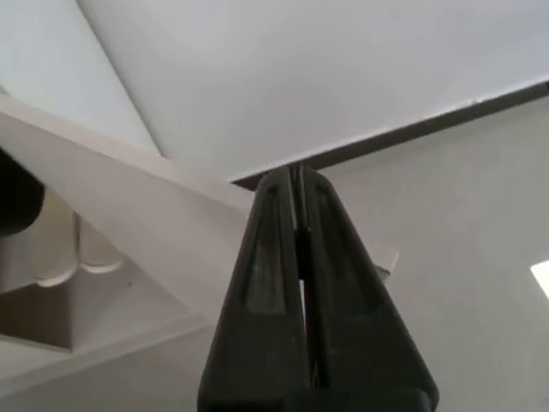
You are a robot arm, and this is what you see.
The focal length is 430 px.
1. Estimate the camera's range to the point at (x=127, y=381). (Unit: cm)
I'd estimate 99.6 centimeters.
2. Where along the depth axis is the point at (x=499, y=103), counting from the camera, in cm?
Looks like 109.8 centimeters.
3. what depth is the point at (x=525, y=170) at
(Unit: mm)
About 1044 millimeters from the camera.
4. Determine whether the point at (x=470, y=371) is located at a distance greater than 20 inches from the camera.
Yes
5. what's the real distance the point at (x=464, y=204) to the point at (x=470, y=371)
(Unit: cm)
Estimated: 37.3 centimeters.
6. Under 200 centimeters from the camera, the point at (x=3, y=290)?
Yes
